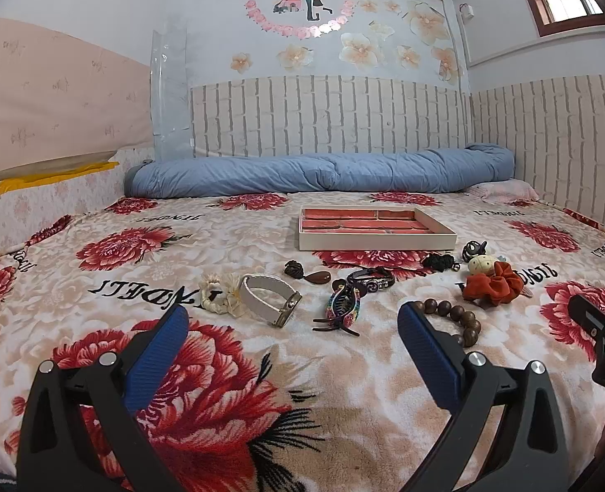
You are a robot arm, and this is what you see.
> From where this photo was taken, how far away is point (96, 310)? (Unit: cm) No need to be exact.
Estimated at 27cm.
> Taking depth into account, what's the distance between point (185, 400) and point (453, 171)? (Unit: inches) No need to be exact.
It's about 49in.
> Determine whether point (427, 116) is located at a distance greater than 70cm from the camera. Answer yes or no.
Yes.
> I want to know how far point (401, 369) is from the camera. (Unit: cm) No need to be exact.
It's roughly 21cm from the lens.
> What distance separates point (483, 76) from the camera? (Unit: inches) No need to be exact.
It's roughly 41in from the lens.
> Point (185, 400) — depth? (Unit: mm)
The camera is 165mm from point (185, 400).
